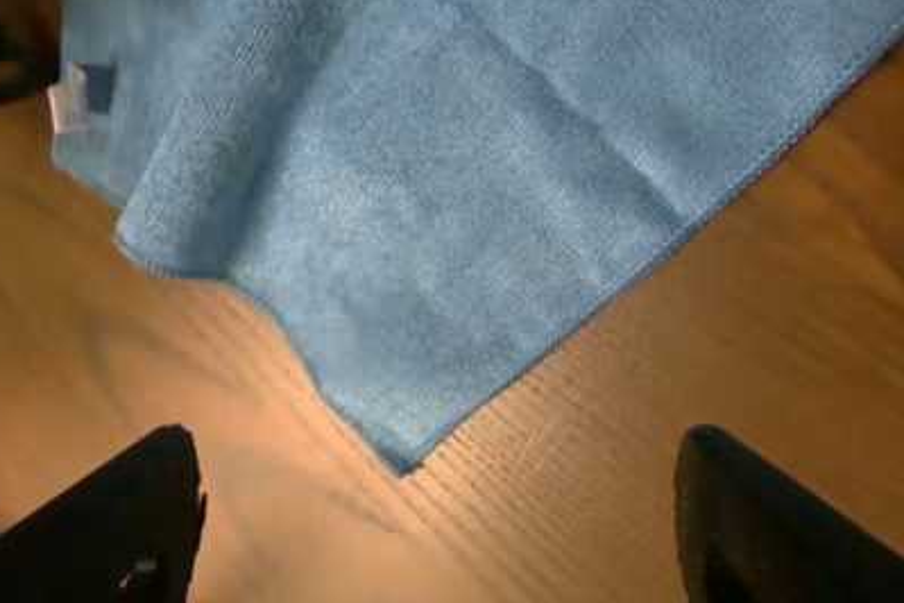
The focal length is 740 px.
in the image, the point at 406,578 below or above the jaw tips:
Below
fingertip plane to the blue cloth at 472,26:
0.175 metres
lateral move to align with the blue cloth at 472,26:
0.013 metres right
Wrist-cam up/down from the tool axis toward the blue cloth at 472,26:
Up
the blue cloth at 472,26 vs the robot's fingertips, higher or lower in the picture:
Higher
